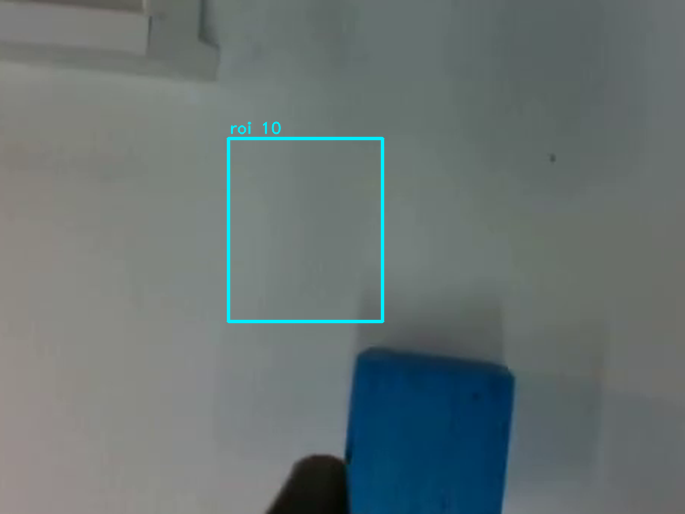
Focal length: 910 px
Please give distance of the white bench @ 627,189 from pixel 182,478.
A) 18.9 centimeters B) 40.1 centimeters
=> A
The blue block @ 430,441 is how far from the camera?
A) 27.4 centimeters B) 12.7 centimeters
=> A
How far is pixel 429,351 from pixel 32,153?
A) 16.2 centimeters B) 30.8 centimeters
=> A
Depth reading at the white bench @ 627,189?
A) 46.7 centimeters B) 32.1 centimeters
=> B
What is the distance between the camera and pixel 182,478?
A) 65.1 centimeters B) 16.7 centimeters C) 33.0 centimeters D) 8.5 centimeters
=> C
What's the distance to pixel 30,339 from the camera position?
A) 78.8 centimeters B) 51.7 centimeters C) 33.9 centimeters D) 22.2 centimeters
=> C
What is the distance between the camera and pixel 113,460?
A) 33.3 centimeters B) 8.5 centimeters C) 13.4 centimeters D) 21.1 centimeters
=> A
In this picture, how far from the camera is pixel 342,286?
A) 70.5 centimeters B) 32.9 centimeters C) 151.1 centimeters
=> B
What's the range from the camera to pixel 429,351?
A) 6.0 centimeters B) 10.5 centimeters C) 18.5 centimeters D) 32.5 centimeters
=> D
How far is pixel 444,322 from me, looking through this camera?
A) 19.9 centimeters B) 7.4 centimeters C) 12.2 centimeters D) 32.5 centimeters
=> D
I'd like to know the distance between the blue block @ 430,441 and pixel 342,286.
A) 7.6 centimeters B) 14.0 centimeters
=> A
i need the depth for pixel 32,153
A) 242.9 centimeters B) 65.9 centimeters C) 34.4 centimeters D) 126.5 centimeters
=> C
